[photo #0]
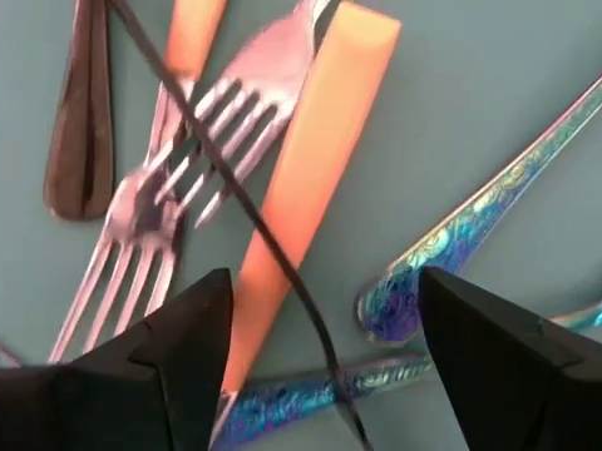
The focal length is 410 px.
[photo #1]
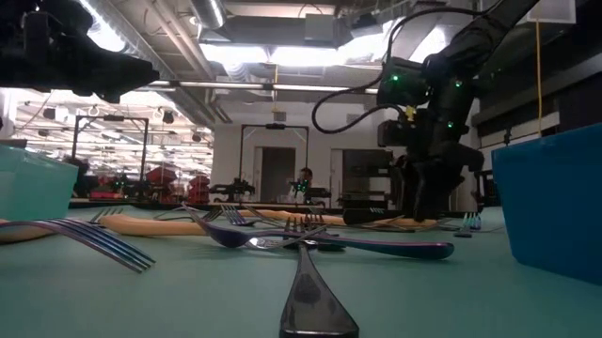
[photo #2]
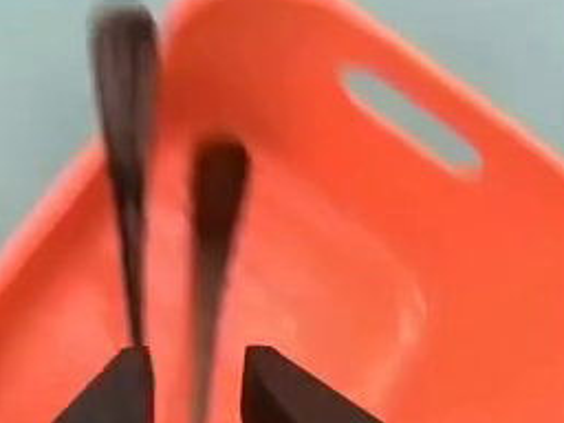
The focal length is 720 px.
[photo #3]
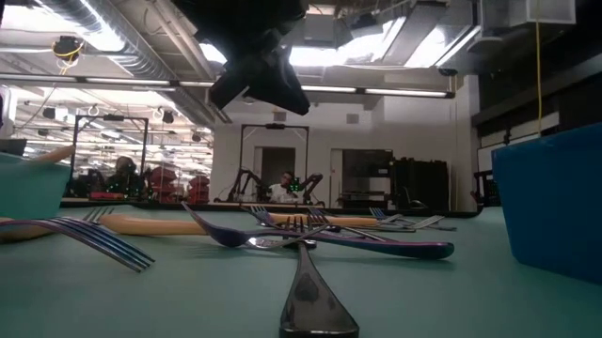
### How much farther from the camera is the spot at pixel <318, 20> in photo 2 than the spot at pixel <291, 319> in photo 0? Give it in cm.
8.7 cm.

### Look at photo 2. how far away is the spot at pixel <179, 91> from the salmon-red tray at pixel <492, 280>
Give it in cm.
~12.2 cm.

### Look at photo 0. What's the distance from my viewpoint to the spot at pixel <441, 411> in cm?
~12.8 cm.

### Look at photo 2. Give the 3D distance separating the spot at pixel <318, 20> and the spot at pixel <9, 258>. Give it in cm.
~11.1 cm.

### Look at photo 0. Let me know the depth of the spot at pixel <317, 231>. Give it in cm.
~12.4 cm.

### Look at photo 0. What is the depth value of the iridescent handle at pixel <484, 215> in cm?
~12.6 cm.

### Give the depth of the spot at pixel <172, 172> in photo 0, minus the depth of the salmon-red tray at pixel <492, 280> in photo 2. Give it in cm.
-13.4 cm.

